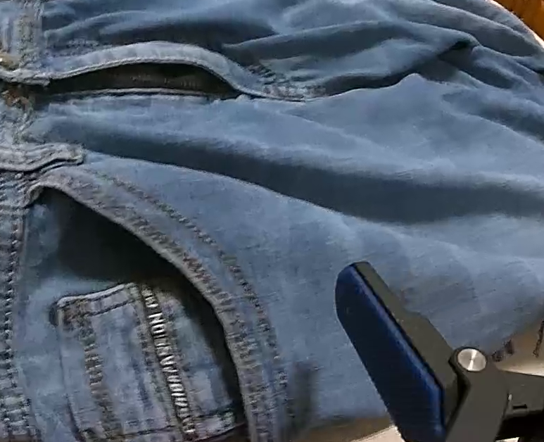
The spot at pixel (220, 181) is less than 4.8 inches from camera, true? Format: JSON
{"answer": false}

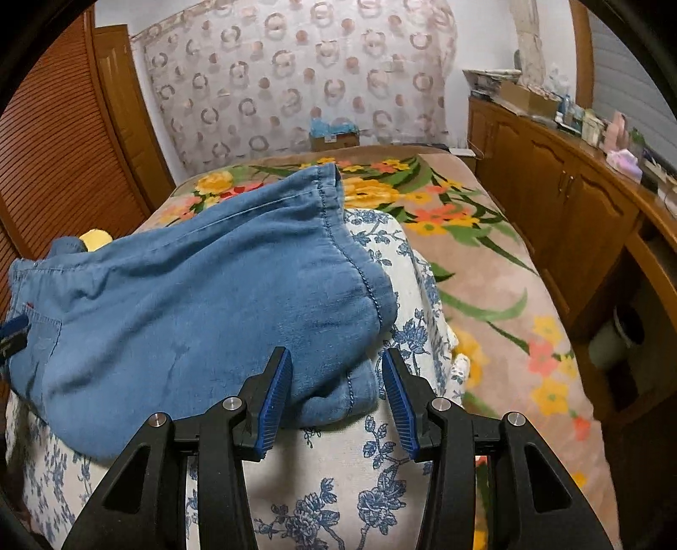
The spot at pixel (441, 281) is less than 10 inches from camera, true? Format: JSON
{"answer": false}

